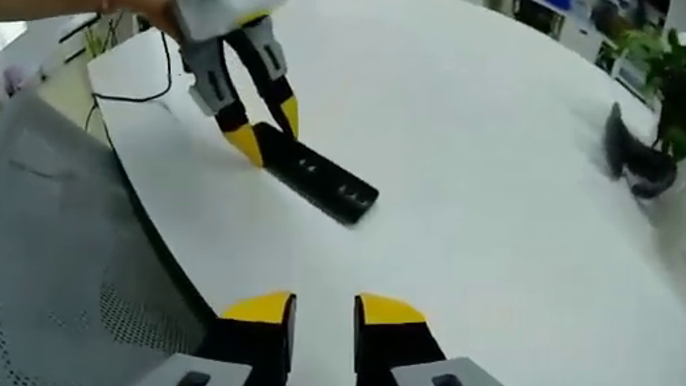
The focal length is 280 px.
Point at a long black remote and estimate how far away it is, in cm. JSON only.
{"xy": [320, 180], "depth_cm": 24.7}
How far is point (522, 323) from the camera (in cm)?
15.1
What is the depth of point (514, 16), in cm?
221.6
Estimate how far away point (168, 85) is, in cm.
39.1
